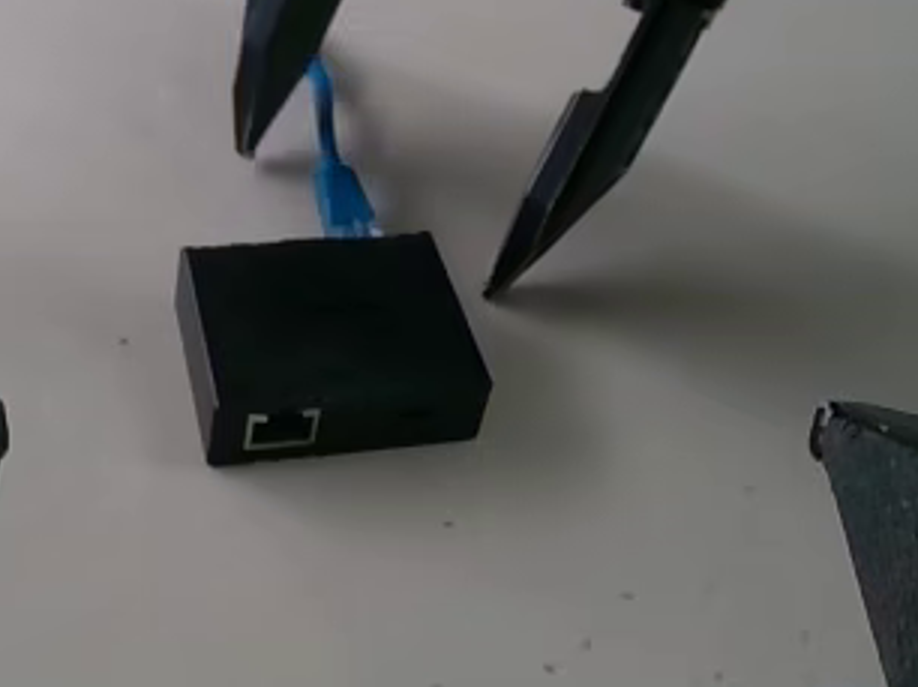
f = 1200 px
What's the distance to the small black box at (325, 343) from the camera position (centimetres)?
The small black box at (325, 343) sits about 23.9 centimetres away.
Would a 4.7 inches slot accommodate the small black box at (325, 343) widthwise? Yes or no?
Yes
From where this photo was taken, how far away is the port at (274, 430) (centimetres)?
The port at (274, 430) sits about 23.1 centimetres away.
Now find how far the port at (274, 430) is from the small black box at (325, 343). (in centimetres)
Roughly 2.1 centimetres in a straight line.
